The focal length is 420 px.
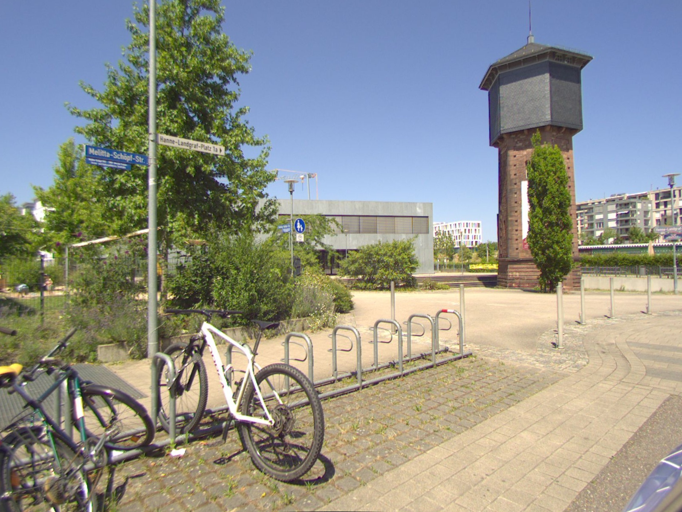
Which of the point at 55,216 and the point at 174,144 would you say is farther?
the point at 55,216

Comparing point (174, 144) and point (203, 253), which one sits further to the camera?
point (203, 253)

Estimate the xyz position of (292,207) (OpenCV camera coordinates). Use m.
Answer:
(-5.33, -5.09, 46.22)

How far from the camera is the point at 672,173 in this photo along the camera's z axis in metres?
17.5

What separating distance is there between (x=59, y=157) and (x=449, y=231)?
46.8 metres

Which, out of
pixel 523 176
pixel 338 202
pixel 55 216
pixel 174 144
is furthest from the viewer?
pixel 338 202

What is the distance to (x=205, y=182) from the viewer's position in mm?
10790

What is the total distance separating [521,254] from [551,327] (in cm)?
2600

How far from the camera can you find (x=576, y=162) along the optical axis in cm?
3291

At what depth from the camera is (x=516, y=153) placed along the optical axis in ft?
109

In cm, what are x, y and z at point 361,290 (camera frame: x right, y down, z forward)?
(106, 174, 2217)

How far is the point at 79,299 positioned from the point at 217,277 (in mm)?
2480

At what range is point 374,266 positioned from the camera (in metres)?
22.6

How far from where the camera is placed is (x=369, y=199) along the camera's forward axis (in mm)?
48684

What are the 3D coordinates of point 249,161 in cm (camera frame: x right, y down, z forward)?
(-247, -247, 1144)

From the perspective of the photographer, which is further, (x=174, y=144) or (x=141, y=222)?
(x=141, y=222)

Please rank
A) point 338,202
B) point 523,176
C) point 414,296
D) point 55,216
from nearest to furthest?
1. point 414,296
2. point 55,216
3. point 523,176
4. point 338,202

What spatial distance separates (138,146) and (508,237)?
32.6 metres

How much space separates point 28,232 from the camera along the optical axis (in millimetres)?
24518

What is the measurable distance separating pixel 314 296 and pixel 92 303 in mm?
4429

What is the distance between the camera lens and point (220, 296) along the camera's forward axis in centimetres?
763

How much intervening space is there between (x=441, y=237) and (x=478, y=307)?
158 feet

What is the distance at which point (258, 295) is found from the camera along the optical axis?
26.4 ft
